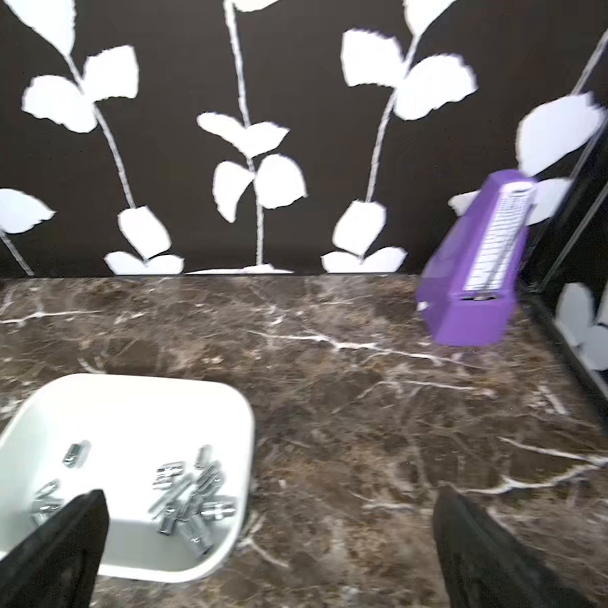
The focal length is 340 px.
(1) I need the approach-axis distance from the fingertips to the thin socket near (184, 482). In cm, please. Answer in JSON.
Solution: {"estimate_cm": 17.7}
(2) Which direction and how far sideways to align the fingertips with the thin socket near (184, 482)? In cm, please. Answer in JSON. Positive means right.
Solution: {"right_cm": -8.5}
